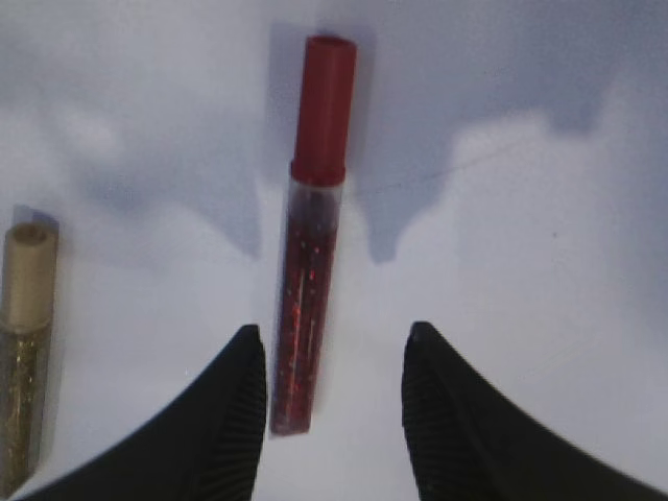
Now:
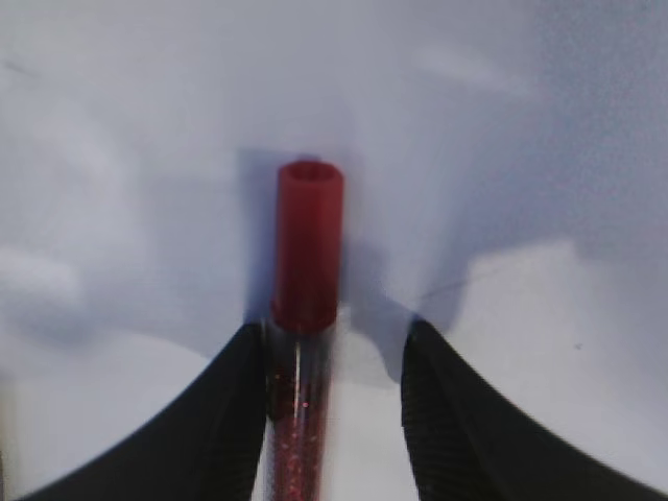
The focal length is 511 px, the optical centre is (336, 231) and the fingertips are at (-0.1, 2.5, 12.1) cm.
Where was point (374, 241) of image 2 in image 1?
[381, 122]
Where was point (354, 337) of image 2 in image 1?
[357, 216]
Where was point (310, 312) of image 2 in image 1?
[322, 168]
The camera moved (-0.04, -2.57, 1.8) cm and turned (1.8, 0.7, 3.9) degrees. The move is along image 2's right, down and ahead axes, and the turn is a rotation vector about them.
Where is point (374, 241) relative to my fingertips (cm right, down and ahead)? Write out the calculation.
In image 1: (381, 122)
Lens distortion: small
With the camera's turn undone = (381, 122) rotated by (-1.8, -0.7, -3.9) degrees = (368, 136)
Disparity in y = 136 - 241 = -105 px
Pixels from centre = 136 - 231 = -95 px
Depth = (focal length * move down - pixels from centre * move ahead) / disparity = (511 * (-2.57) - (-95) * 1.8) / (-105) = (-1313.27 - (-171)) / (-105) = -1142.27 / (-105) = 10.9 cm
Right of the camera = (x - centre x) * depth / focal length = (374 - 336) * 10.9 / 511 = 0.8 cm
Down from the camera = (y - centre y) * depth / focal length = (241 - 231) * 10.9 / 511 = 0.2 cm
From the fingertips = (right, down, depth) - fingertips = (0.8, 0.2, 10.9) - (-0.1, 2.5, 12.1) = (0.9, -2.3, -1.2) cm
Between the fingers? no
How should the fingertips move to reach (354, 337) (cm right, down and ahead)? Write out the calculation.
In image 1: (357, 216)
Lens distortion: small
With the camera's turn undone = (357, 216) rotated by (-1.8, -0.7, -3.9) degrees = (350, 231)
Disparity in y = 231 - 337 = -106 px
Pixels from centre = 231 - 231 = 0 px
Depth = (focal length * move down - pixels from centre * move ahead) / disparity = (511 * (-2.57) - 0 * 1.8) / (-106) = (-1313.27 - 0) / (-106) = -1313.27 / (-106) = 12.4 cm
Right of the camera = (x - centre x) * depth / focal length = (354 - 336) * 12.4 / 511 = 0.4 cm
Down from the camera = (y - centre y) * depth / focal length = (337 - 231) * 12.4 / 511 = 2.6 cm
From the fingertips = (right, down, depth) - fingertips = (0.4, 2.6, 12.4) - (-0.1, 2.5, 12.1) = (0.5, 0.1, 0.3) cm
Between the fingers? yes
